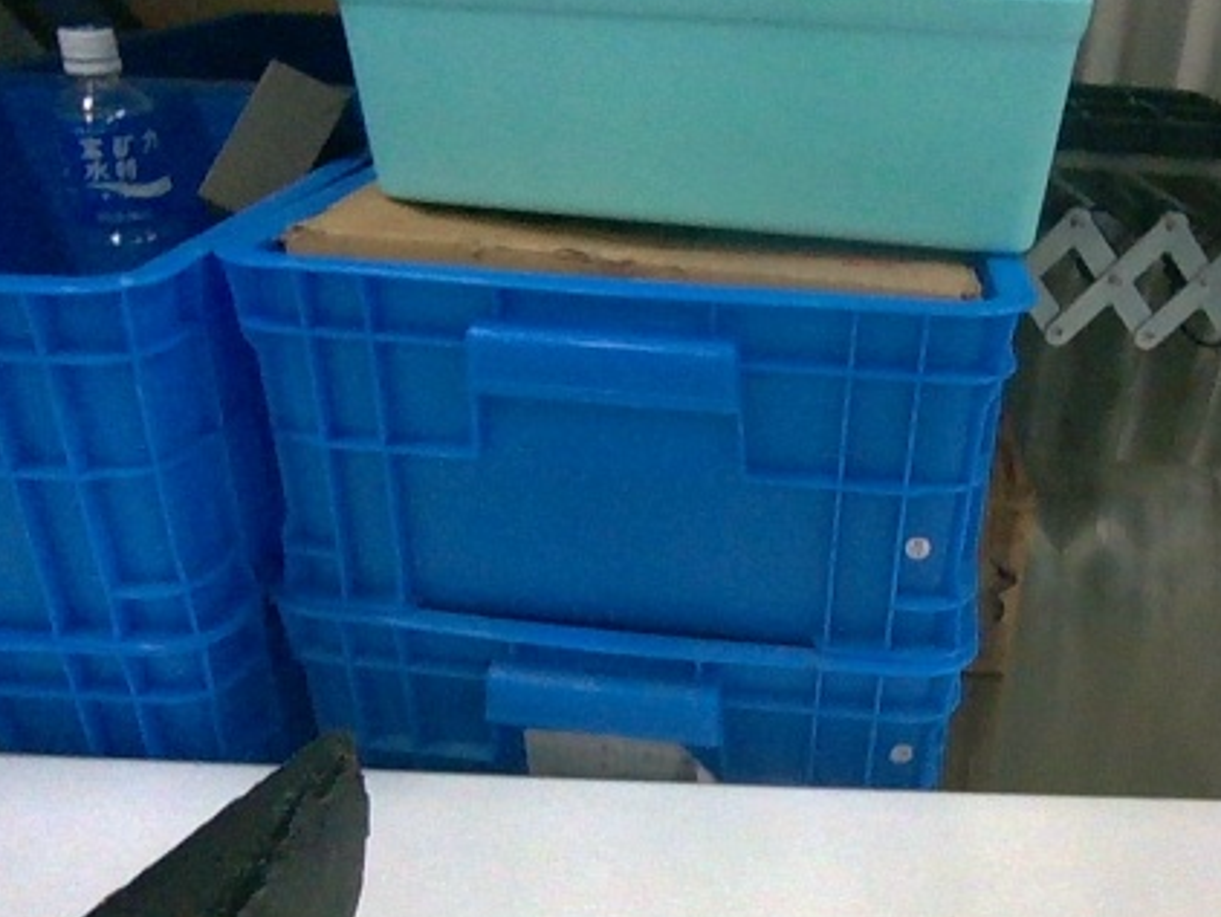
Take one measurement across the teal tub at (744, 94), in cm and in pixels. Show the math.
Actual size ≈ 29.9 cm
Edges: (356, 71), (1061, 114)
Size in the image = sqrt((1061 - 356)^2 + (114 - 71)^2) = 706 px
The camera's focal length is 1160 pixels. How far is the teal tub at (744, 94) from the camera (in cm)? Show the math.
Distance = focal length * actual size / size in the image = 1160 * 29.9 / 706 = 49.1 cm
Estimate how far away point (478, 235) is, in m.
0.515
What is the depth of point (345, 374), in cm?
46.2
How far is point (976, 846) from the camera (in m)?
0.471
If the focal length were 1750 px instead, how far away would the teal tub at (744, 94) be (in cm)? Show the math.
Distance = focal length * actual size / size in the image = 1750 * 29.9 / 706 = 74.1 cm
